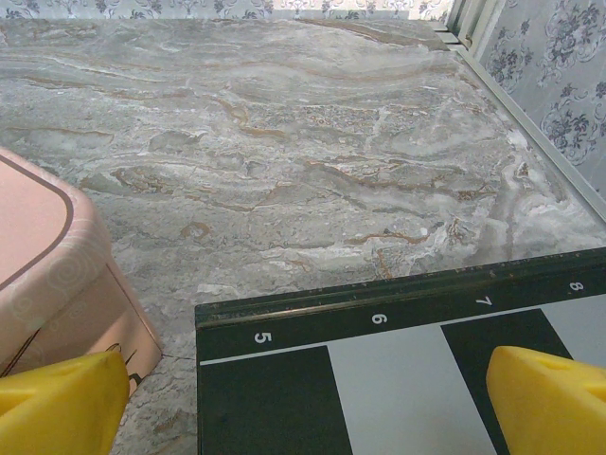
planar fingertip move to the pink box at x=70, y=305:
Left: 6.1cm / up: 1.4cm.
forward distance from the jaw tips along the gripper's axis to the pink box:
0.8cm.
